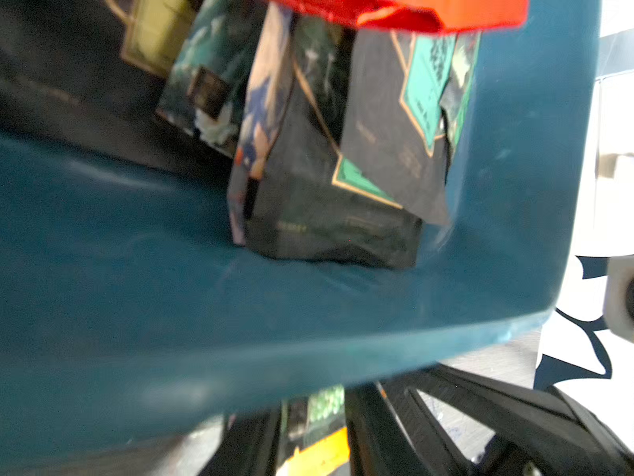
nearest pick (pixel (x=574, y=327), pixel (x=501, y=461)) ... Pixel (x=501, y=461)
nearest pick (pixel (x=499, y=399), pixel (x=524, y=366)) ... Pixel (x=499, y=399)
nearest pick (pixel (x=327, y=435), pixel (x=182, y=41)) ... Pixel (x=182, y=41)
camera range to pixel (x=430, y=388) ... 5 inches
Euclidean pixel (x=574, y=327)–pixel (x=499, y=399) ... 23 inches
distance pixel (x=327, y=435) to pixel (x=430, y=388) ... 2 inches
